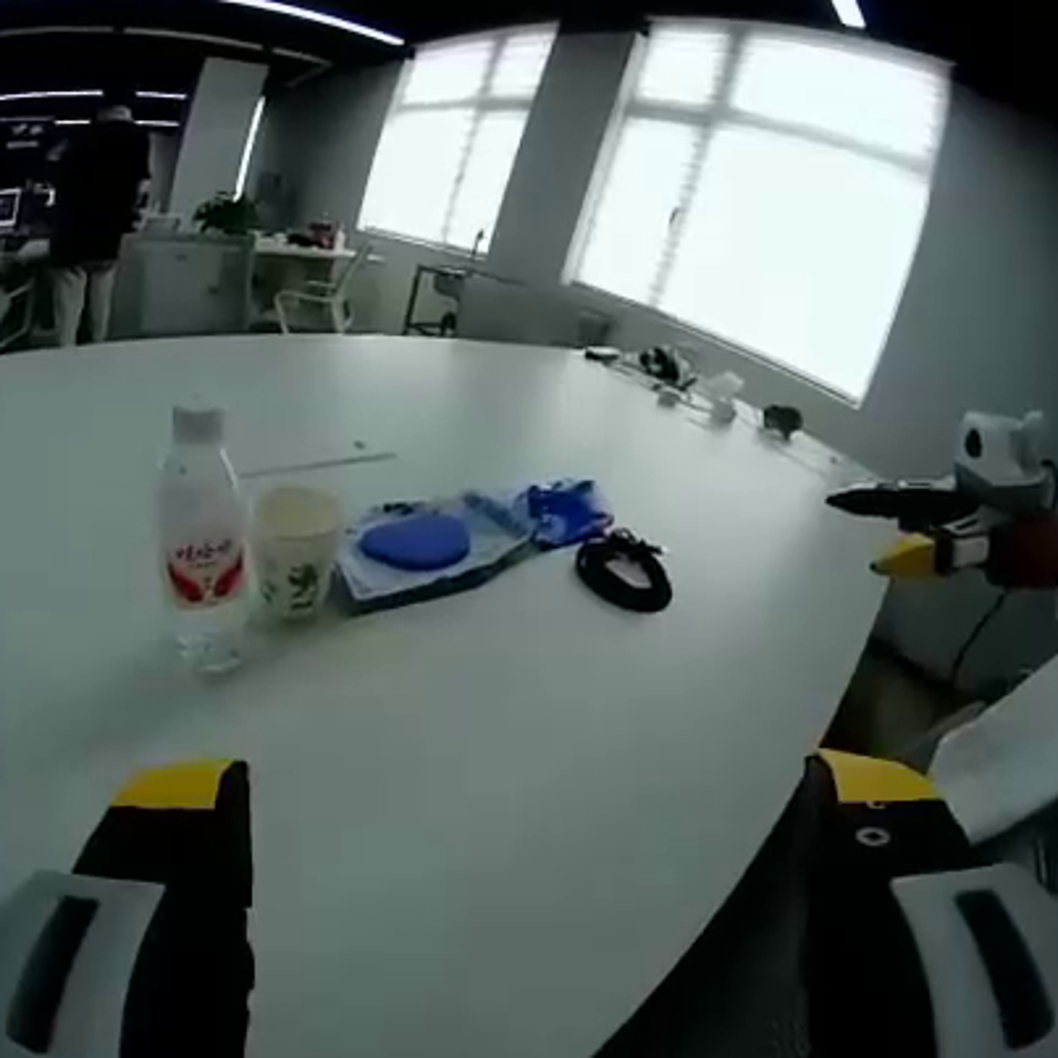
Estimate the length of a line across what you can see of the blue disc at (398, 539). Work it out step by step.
Real span ≈ 10.6 cm
Edges: (358, 539), (471, 539)
Apparent span = 471 − 358 = 113 px
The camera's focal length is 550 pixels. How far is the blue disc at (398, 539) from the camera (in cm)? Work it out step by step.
Distance = focal length × real span ÷ apparent span = 550 × 10.6 ÷ 113 = 51.6 cm
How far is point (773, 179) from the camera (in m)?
2.06
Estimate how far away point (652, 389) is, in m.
1.57
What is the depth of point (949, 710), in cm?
185.7
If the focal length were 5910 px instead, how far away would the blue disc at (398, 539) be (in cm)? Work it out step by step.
Distance = focal length × real span ÷ apparent span = 5910 × 10.6 ÷ 113 = 554.4 cm
